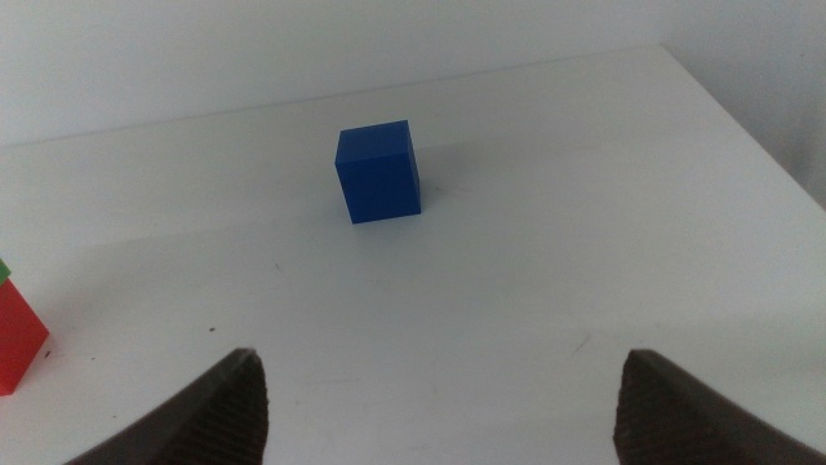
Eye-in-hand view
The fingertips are 13.4 cm off the work surface.
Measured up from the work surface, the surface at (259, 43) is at 6.6 cm.
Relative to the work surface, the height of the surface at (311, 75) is 2.4 cm.
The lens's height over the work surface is 22.8 cm.
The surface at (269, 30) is 7.7 cm above the work surface.
